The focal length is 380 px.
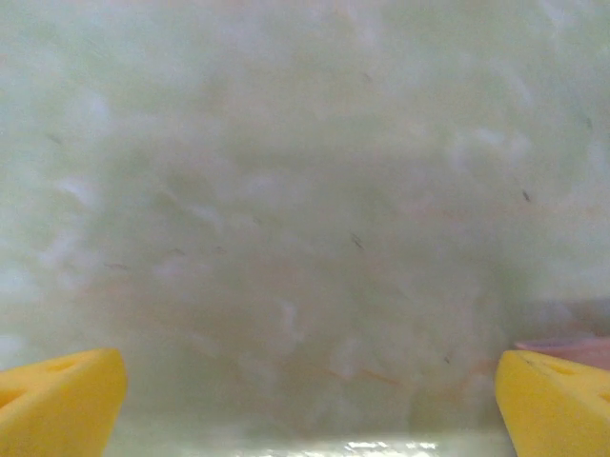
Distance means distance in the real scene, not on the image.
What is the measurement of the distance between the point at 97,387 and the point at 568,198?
13.6 cm

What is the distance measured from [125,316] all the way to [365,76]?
9.7cm

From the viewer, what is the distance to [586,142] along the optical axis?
11.3 centimetres

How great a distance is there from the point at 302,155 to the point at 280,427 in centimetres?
7.8

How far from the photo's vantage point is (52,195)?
10.4 centimetres

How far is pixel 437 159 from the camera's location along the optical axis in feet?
0.361

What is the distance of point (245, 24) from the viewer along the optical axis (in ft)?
0.356

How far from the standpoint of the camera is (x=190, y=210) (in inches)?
4.16

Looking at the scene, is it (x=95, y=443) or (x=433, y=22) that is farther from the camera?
(x=433, y=22)

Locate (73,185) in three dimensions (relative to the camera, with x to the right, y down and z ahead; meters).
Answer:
(-0.065, -0.012, 0.104)

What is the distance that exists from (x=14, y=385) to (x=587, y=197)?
0.495ft

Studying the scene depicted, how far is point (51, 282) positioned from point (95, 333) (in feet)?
0.062

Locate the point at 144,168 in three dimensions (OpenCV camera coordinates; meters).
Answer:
(-0.045, -0.017, 0.105)

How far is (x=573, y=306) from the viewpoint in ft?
0.363

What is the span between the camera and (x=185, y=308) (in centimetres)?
10.5

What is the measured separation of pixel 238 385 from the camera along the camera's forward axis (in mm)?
105

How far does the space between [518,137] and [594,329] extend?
0.062m

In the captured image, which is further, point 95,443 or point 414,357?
point 414,357

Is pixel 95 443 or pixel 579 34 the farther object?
pixel 579 34

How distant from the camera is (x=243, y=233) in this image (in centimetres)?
10.6

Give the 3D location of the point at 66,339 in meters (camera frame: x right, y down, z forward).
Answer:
(-0.066, 0.031, 0.103)
